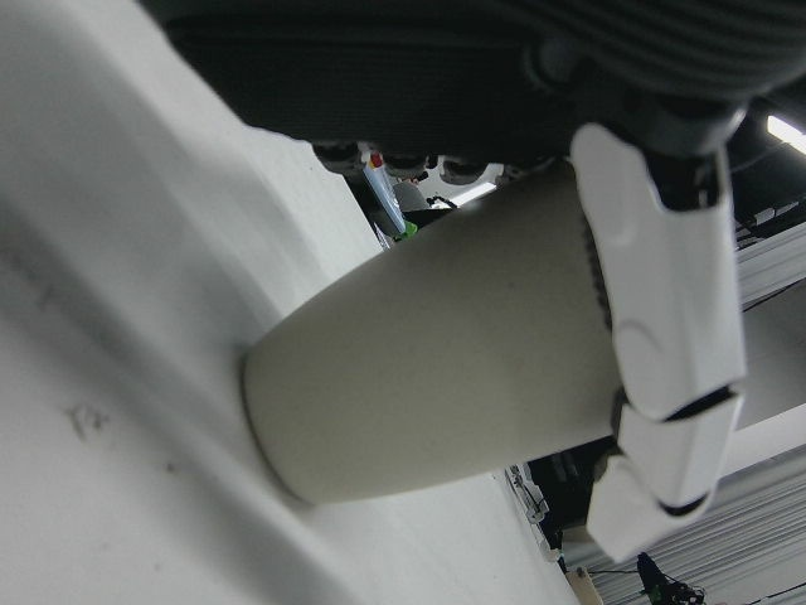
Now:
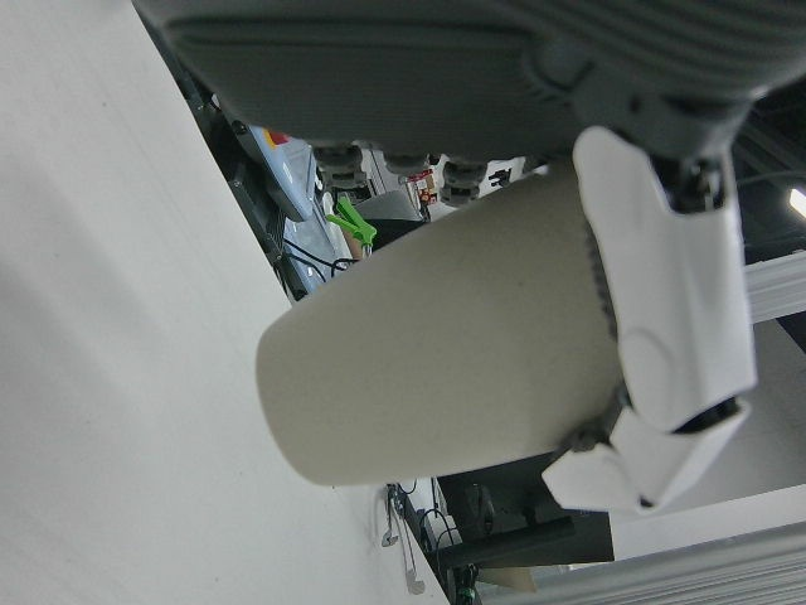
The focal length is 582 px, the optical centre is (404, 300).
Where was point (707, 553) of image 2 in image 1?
[752, 477]
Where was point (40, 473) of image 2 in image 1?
[420, 510]
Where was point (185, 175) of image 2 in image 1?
[353, 217]
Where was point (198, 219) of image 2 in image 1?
[370, 256]
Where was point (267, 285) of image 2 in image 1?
hidden
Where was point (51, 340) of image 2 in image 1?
hidden
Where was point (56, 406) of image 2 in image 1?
hidden
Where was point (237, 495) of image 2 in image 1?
[472, 501]
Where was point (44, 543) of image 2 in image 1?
[443, 570]
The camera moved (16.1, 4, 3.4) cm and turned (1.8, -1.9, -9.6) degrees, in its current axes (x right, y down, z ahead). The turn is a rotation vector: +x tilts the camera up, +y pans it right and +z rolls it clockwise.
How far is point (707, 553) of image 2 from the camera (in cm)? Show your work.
In image 1: (752, 477)
Lens distortion: small
Corrected for the turn = (752, 477) rotated by (-1.8, 1.9, 9.6) degrees = (746, 560)
Shift in x = 746 − 707 = 39 px
Pixels from centre = 746 − 404 = 342 px
Depth = (focal length × move right − pixels from centre × move ahead) / shift = (582 × 16.1 − 342 × 3.4) / 39 = (9370.2 − 1162.8) / 39 = 8207.4 / 39 = 210.4 cm
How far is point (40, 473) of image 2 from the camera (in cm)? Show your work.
In image 1: (420, 510)
Lens distortion: small
Corrected for the turn = (420, 510) rotated by (-1.8, 1.9, 9.6) degrees = (402, 532)
Shift in x = 402 − 40 = 362 px
Pixels from centre = 402 − 404 = -2 px
Depth = (focal length × move right − pixels from centre × move ahead) / shift = (582 × 16.1 − (-2) × 3.4) / 362 = (9370.2 − (-6.8)) / 362 = 9377 / 362 = 25.9 cm
